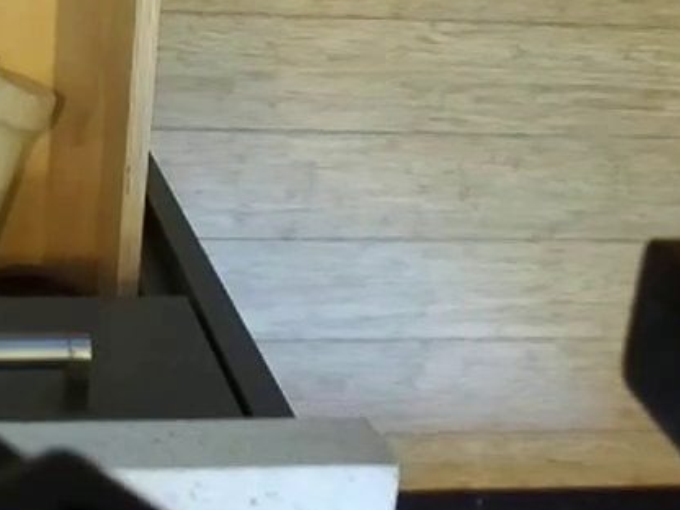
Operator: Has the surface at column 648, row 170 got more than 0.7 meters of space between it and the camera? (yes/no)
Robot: yes
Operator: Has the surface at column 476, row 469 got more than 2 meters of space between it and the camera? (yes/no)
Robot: no
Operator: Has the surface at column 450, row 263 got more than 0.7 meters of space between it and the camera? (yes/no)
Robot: yes
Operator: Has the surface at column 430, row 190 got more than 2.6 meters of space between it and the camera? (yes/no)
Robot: no
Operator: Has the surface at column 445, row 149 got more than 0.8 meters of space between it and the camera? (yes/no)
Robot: yes
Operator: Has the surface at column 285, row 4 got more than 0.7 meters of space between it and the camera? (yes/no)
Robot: yes
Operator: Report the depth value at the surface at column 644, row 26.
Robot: approx. 1.52 meters
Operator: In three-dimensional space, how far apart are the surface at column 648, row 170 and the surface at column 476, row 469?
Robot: approx. 0.46 meters
